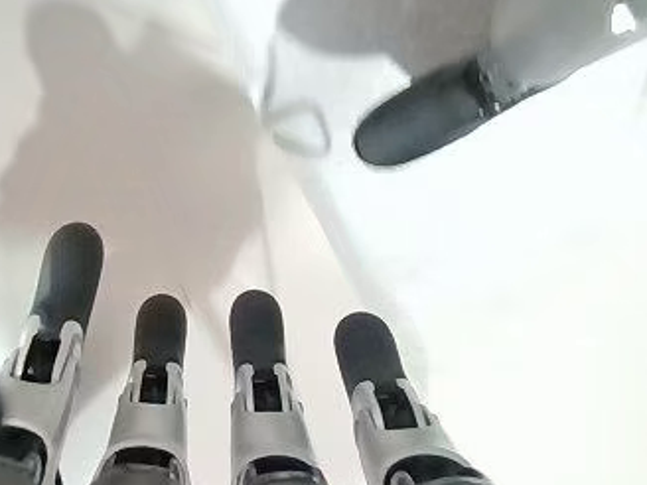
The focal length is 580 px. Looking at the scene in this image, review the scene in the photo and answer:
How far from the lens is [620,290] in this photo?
588 millimetres

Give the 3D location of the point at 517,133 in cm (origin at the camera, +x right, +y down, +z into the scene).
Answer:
(15.4, -8.8, 57.2)

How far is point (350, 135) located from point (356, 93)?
35mm

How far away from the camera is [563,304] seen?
0.593m

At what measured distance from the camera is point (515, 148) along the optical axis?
57.4cm

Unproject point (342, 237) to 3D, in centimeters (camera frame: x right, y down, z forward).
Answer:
(1.6, -0.4, 59.0)

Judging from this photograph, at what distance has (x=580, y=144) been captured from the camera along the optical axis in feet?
1.874

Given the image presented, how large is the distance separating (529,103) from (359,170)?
13.9cm

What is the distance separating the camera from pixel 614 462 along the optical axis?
24.40 inches

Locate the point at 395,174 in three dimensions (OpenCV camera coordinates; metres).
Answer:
(0.060, -0.059, 0.581)

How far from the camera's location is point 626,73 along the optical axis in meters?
0.562

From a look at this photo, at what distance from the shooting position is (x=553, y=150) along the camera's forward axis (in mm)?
573

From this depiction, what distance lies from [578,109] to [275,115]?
24.3cm

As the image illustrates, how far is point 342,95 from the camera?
57.0 cm

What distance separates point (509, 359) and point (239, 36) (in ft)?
1.269

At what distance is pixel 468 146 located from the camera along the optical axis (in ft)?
1.887
